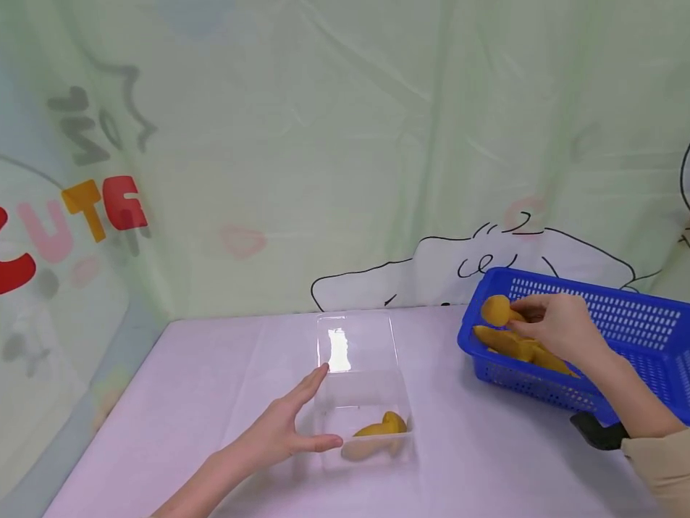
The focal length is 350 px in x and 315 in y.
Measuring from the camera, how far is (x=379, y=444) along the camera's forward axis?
45.4 centimetres

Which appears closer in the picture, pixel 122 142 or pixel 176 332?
pixel 122 142

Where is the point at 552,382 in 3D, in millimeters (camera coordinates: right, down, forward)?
(283, 186, 465)

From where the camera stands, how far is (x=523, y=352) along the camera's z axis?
50.3 centimetres

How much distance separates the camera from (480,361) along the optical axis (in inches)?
20.41

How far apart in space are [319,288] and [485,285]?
1.050 feet

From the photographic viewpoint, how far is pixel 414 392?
530mm

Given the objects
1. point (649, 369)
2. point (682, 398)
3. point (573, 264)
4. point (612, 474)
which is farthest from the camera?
point (573, 264)

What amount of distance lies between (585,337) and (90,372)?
25.47 inches

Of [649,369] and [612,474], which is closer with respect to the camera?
[612,474]

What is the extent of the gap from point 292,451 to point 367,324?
13.10 inches

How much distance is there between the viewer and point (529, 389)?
19.74 inches

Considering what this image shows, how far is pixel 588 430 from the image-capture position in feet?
1.219

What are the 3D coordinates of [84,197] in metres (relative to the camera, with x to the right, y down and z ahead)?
(-0.376, -0.098, 0.507)

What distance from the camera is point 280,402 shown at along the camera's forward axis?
0.410 meters

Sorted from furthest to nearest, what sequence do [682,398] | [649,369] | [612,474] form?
[649,369] > [682,398] > [612,474]

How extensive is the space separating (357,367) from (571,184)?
522 millimetres

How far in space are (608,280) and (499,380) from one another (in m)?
0.406

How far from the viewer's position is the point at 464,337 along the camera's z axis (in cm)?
51.0

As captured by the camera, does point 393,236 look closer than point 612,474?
No

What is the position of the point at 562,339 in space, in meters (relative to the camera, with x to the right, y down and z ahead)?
(0.235, 0.096, 0.369)

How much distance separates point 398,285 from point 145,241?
1.576 feet

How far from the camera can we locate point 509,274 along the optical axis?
0.670 m
